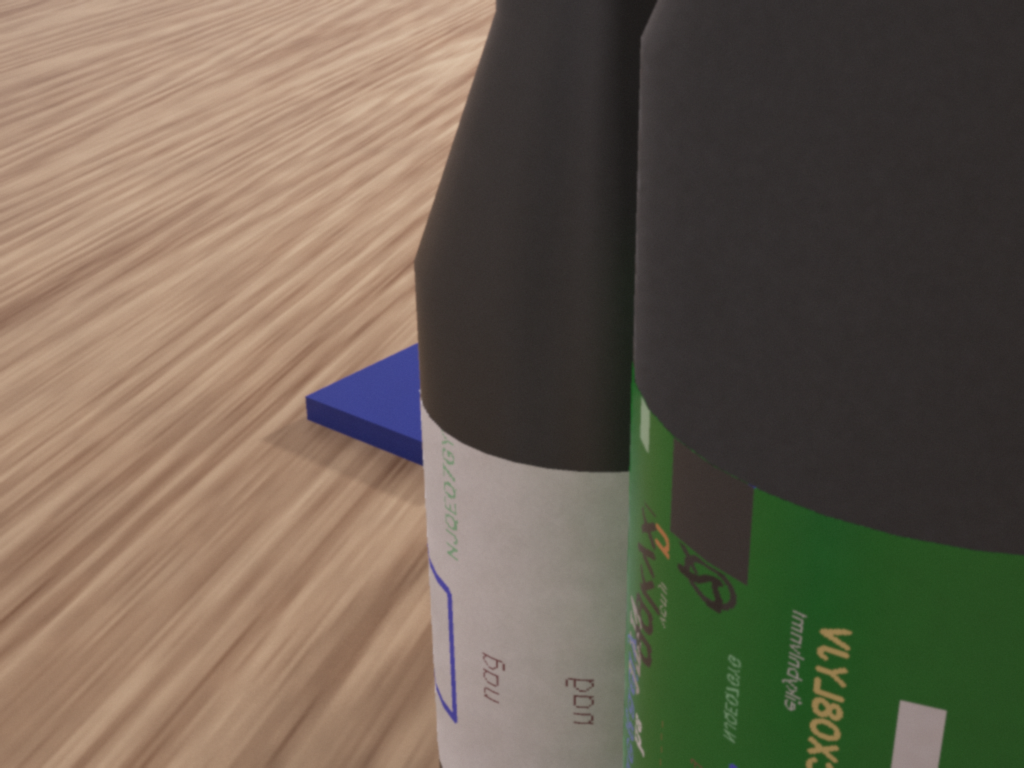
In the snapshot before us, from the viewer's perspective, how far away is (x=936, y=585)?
0.120 m

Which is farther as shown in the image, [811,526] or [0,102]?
[0,102]

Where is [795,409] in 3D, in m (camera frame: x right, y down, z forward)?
(0.025, 0.002, 0.121)

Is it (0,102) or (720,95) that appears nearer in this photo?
(720,95)

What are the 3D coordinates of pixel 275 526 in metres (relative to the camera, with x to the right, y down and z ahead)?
(-0.071, 0.043, 0.408)

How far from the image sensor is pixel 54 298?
578mm

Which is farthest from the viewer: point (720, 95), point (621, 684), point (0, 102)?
point (0, 102)

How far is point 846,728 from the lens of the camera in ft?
0.427

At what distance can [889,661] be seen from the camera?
125 mm

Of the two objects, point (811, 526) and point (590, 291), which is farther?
point (590, 291)

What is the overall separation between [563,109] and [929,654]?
0.317 ft

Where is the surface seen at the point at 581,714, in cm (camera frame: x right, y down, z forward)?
(1.1, 5.4, 22.1)

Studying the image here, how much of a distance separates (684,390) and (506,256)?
0.219ft

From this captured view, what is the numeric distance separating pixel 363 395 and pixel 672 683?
32.8cm

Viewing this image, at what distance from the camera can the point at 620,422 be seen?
0.649ft

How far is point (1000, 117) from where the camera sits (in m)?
0.102

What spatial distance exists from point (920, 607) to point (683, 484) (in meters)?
0.027

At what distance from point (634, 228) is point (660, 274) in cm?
5.7

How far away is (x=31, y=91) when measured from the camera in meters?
0.921

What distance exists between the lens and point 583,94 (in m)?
0.188

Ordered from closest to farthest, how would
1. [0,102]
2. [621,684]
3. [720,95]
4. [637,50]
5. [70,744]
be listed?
[720,95] → [637,50] → [621,684] → [70,744] → [0,102]

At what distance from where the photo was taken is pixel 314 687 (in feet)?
1.111

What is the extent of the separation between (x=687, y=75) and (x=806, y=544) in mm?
44
